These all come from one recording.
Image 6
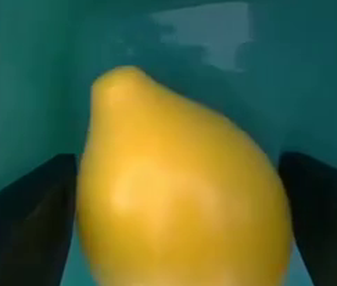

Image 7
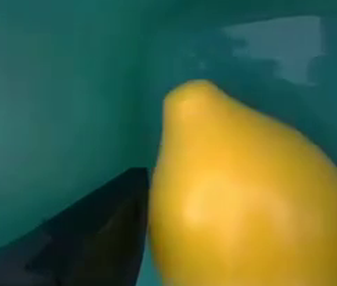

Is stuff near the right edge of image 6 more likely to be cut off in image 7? yes
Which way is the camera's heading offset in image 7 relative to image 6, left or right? left
